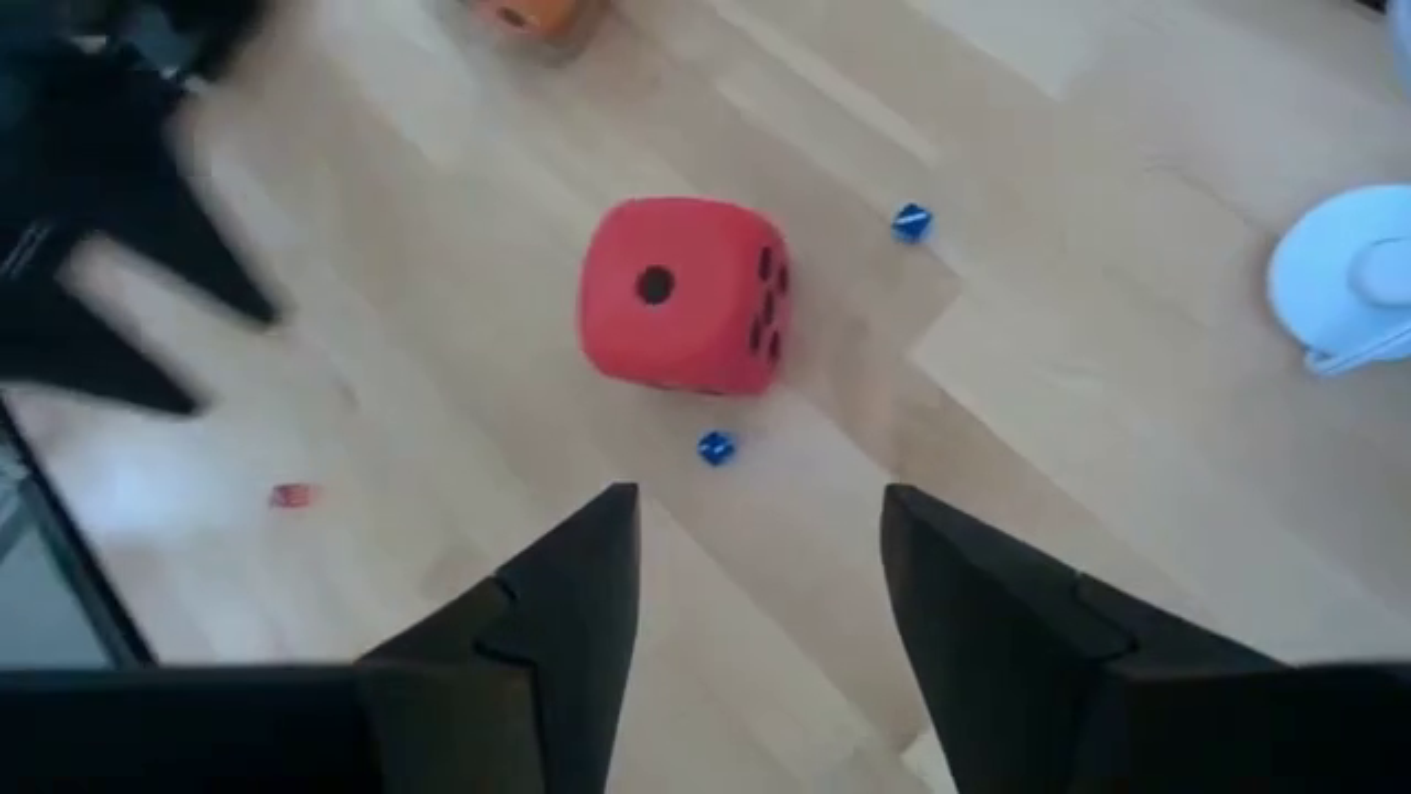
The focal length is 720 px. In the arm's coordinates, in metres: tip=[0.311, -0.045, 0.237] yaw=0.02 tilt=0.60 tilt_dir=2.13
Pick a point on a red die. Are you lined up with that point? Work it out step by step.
Red die: at (684, 290)
Where the gripper would land if it went straight down: (899, 503)
Gap right in the picture ≈ -0.076 m
Gap up in the picture ≈ 0.088 m
Picture right, in the arm's axes = (cos(yaw), sin(yaw)) = (cos(0.02), sin(0.02)) = (1.000, 0.020)
Picture up, in the arm's axes = (-sin(yaw), cos(yaw)) = (-0.020, 1.000)
Move = gap right * picture right + gap up * picture up = -0.076 * (1.000, 0.020) + 0.088 * (-0.020, 1.000) = (-0.078, 0.086) m
New position = tip + move = (0.311, -0.045) + (-0.078, 0.086) = (0.233, 0.041) m
Length of the move = sqrt((-0.078)^2 + 0.086^2) = 0.116 m
Lined up (within 0.02 m)? 0.116 >= 0.02, so no
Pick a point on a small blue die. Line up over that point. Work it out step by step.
Small blue die: at (717, 444)
Where the gripper would land if it went straight down: (899, 503)
Gap right in the picture ≈ -0.087 m
Gap up in the picture ≈ 0.030 m
Picture right, in the arm's axes = (cos(yaw), sin(yaw)) = (cos(0.02), sin(0.02)) = (1.000, 0.020)
Picture up, in the arm's axes = (-sin(yaw), cos(yaw)) = (-0.020, 1.000)
Move = gap right * picture right + gap up * picture up = -0.087 * (1.000, 0.020) + 0.030 * (-0.020, 1.000) = (-0.088, 0.028) m
New position = tip + move = (0.311, -0.045) + (-0.088, 0.028) = (0.223, -0.017) m
Length of the move = sqrt((-0.088)^2 + 0.028^2) = 0.092 m
Lined up already (within 0.02 m)? 0.092 >= 0.02, so no
